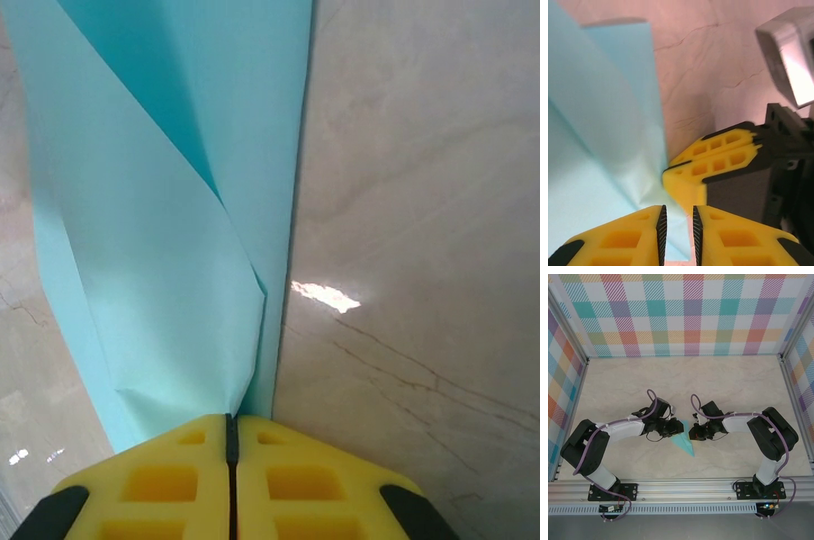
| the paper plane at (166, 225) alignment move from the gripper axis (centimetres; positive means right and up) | -1.4, 4.0 |
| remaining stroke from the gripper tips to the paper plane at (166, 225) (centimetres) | 2.0 |
